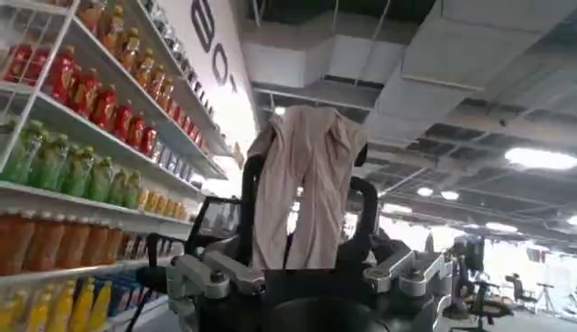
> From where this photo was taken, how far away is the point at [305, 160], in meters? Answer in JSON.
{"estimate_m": 0.623}
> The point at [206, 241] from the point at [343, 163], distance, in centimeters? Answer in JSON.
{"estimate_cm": 68.7}
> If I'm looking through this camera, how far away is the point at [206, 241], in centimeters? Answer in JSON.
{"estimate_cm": 109.4}
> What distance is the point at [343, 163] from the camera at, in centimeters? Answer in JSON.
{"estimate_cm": 63.8}
